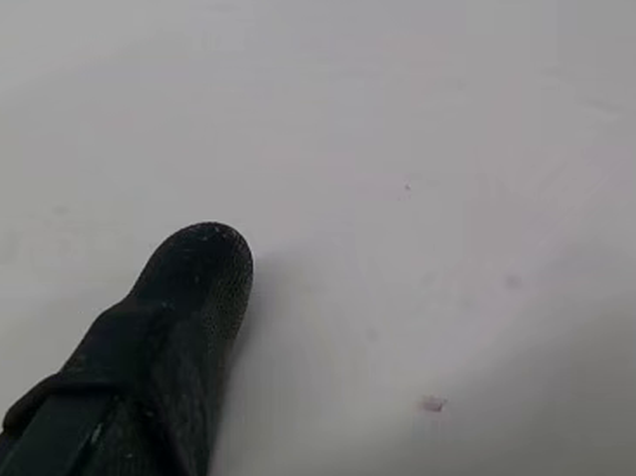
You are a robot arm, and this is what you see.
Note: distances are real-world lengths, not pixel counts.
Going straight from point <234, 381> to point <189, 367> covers 0.028 m.
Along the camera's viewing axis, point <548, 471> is 0.094 m out.
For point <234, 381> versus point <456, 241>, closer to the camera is point <234, 381>.
